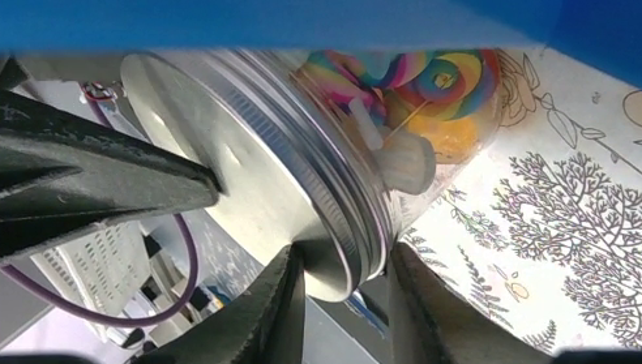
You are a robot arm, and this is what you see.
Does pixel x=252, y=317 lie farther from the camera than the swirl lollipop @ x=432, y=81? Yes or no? no
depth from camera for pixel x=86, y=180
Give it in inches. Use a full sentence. Pixel x=86, y=180 has a depth from the camera of 6.0 inches.
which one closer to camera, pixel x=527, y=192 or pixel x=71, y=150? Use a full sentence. Pixel x=527, y=192 and pixel x=71, y=150 differ in depth, and the closer of them is pixel x=71, y=150.
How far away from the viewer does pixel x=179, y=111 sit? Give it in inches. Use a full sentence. From the look of it, pixel x=179, y=111 is 5.3 inches from the camera.
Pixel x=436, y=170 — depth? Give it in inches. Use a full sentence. Pixel x=436, y=170 sits 5.2 inches from the camera.
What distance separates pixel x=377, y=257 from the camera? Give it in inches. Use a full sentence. Pixel x=377, y=257 lies at roughly 4.9 inches from the camera.
